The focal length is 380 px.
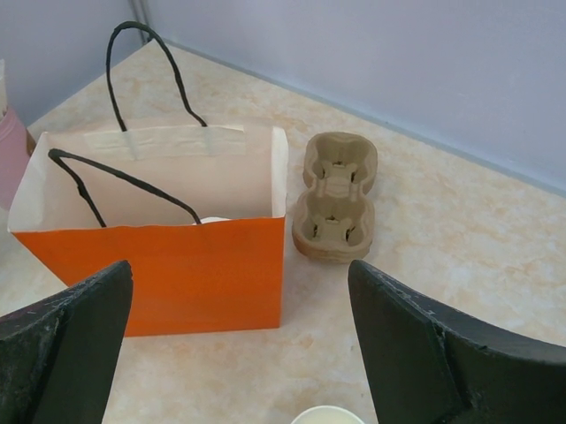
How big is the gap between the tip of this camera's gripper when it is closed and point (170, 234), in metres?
0.155

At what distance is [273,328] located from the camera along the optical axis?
0.498 metres

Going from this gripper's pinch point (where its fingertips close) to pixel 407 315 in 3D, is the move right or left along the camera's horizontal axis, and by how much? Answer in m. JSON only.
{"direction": "right", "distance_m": 0.047}

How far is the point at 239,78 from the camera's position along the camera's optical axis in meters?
0.817

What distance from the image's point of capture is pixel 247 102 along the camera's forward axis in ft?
2.527

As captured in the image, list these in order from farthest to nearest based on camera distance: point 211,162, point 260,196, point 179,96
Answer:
point 179,96
point 260,196
point 211,162

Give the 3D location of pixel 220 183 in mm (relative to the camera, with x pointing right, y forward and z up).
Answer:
(-68, 412, 31)

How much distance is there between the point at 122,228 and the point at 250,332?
27.8 centimetres

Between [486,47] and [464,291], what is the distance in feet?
1.163

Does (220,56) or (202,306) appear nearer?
(202,306)

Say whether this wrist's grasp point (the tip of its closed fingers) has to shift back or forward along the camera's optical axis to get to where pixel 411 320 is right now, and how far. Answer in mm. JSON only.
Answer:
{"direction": "back", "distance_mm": 53}

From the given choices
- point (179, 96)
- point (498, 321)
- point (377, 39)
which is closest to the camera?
point (498, 321)

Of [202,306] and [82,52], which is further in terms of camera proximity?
[82,52]

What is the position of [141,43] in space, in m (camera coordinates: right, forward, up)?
(-0.359, 0.942, 0.428)

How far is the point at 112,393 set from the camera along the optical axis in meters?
0.449

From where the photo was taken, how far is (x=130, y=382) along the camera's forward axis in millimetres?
456

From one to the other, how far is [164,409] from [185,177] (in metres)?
0.278

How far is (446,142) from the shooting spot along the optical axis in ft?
2.376

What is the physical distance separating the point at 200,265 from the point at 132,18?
0.817 meters

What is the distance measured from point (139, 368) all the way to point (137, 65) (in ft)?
2.192

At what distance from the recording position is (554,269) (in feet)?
1.862

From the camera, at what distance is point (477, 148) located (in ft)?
2.287

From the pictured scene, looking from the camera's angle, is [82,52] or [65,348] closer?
[65,348]

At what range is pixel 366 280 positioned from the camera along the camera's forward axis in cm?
12.9

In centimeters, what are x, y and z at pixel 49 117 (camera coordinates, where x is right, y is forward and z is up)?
(-47.4, 73.6, 19.2)

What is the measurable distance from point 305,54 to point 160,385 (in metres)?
0.629

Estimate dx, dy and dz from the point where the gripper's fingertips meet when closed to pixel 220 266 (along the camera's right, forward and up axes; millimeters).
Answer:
(-40, 191, -27)
